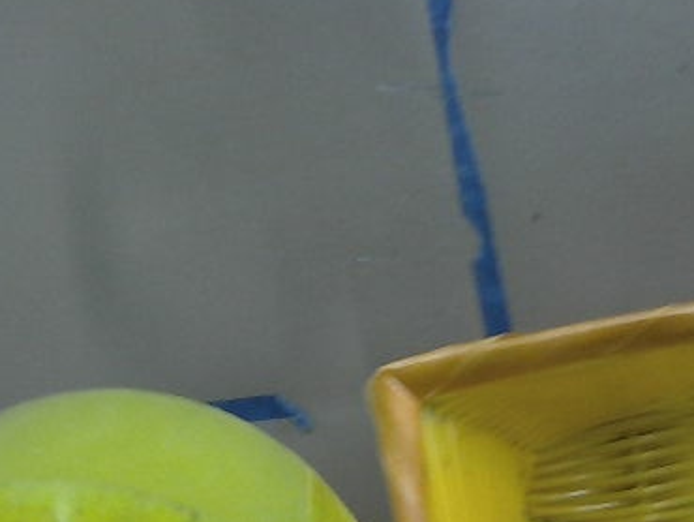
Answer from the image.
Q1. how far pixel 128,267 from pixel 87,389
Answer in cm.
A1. about 6 cm

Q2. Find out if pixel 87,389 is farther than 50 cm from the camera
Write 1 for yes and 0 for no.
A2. 0

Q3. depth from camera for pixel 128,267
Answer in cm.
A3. about 37 cm

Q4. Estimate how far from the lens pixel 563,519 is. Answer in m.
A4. about 0.31 m

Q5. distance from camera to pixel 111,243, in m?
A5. about 0.37 m

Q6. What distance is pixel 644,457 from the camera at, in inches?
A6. about 12 in

